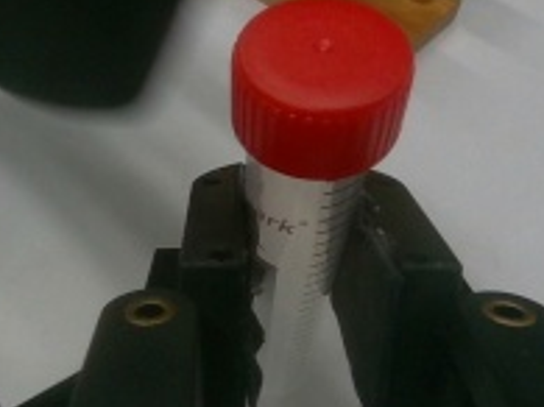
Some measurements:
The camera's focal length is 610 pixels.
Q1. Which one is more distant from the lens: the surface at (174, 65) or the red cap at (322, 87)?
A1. the surface at (174, 65)

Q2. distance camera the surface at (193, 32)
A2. about 12.4 in

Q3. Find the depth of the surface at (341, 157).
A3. about 2.8 in

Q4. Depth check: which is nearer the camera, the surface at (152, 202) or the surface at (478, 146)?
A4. the surface at (152, 202)

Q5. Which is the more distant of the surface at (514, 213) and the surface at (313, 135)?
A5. the surface at (514, 213)

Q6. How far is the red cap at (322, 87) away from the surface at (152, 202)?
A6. about 7.5 in

